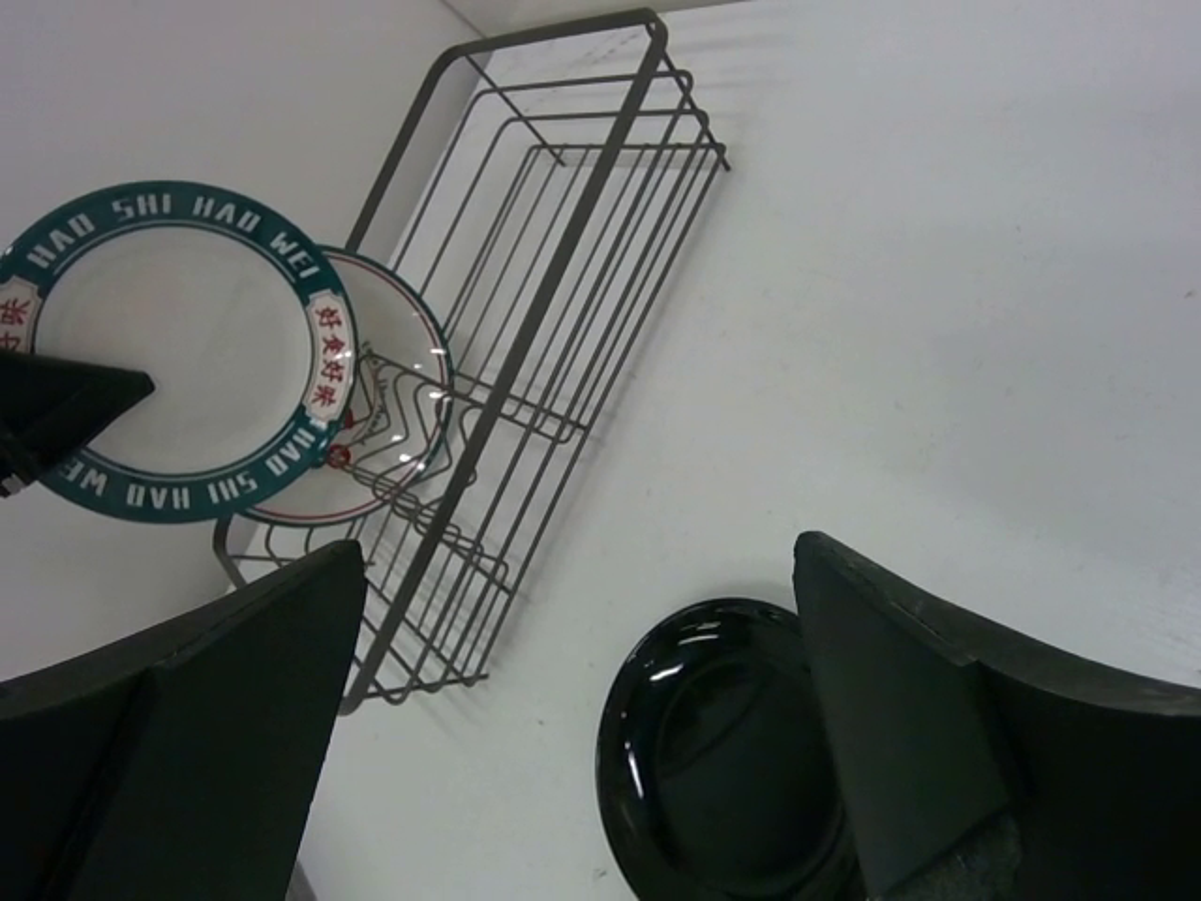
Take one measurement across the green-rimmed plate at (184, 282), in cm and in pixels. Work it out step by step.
True span: about 18.7 cm
Edge pixels: (130, 185), (234, 510)
Span in pixels = sqrt((234 - 130)^2 + (510 - 185)^2) = 341 px
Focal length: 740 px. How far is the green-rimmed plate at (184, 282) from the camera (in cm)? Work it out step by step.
Distance from the camera = focal length * true span / span in pixels = 740 * 18.7 / 341 = 40.6 cm
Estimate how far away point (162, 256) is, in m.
0.40
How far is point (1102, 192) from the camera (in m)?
0.31
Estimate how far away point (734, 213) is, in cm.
45.1
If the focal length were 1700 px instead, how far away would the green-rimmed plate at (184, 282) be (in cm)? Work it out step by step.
Distance from the camera = focal length * true span / span in pixels = 1700 * 18.7 / 341 = 93.2 cm
